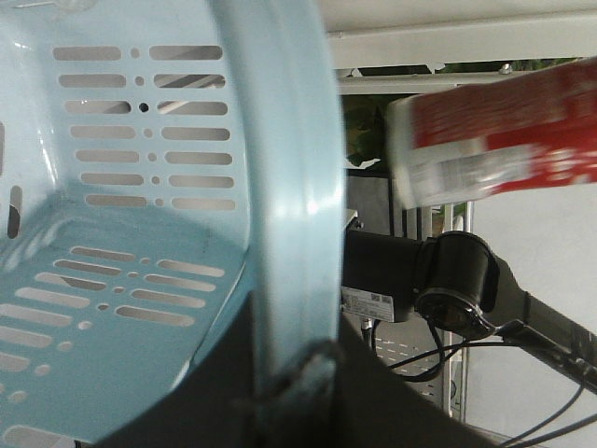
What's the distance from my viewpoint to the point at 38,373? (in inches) 9.3 in
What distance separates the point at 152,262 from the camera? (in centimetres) 31.9 cm
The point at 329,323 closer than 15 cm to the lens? yes
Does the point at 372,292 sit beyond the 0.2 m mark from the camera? yes
